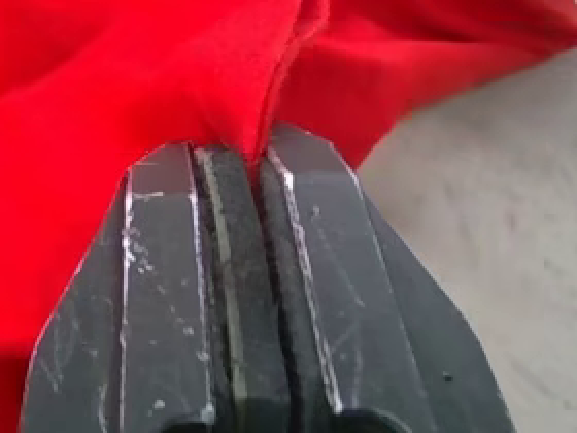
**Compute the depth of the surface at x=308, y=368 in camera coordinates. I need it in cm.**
~6.1 centimeters

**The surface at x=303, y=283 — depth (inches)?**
~2.6 inches

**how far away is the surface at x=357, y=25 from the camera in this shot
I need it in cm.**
~24.9 centimeters

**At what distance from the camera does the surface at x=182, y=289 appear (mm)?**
~64 millimeters

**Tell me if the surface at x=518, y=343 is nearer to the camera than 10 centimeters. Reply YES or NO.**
NO

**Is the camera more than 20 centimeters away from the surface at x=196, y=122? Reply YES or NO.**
NO

